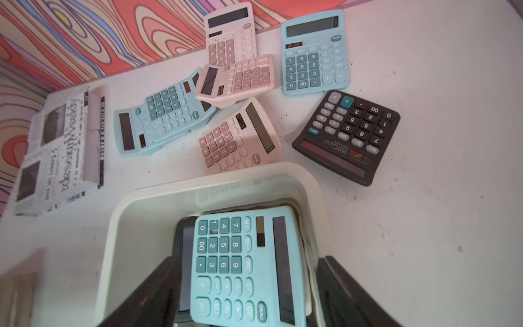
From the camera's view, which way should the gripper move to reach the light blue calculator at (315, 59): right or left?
Right
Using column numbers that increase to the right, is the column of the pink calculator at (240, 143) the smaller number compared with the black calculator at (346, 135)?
Yes
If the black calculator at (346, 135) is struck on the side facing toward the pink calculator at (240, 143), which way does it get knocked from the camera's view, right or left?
Right
